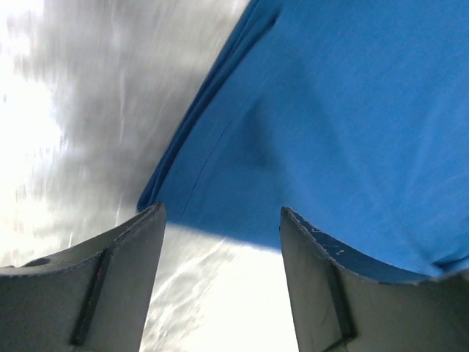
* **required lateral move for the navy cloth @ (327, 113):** Right.
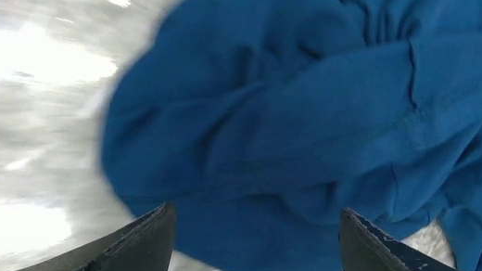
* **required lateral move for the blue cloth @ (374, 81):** Right.
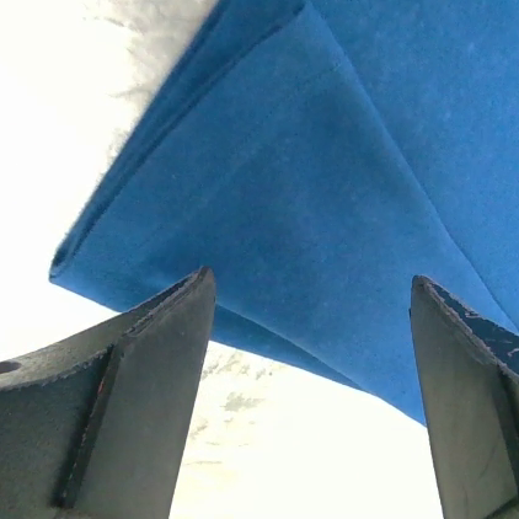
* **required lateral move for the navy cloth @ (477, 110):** Right.
